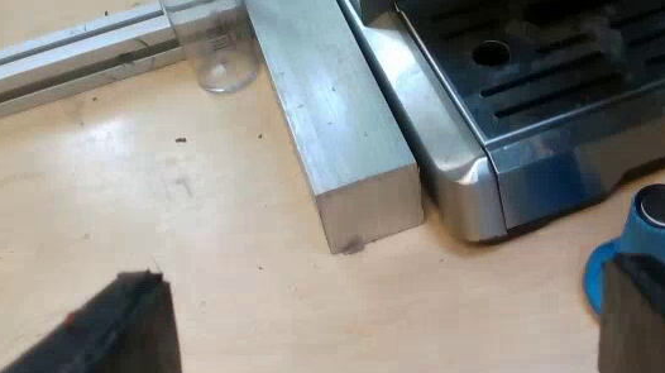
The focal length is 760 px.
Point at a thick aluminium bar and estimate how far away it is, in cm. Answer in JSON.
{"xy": [314, 100], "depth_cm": 38.9}
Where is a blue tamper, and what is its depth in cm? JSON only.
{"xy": [651, 233], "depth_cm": 30.0}
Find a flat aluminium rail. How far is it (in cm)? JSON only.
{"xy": [54, 62], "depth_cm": 47.2}
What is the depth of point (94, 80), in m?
0.489
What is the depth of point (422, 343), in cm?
35.2
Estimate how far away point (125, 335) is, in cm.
9.7
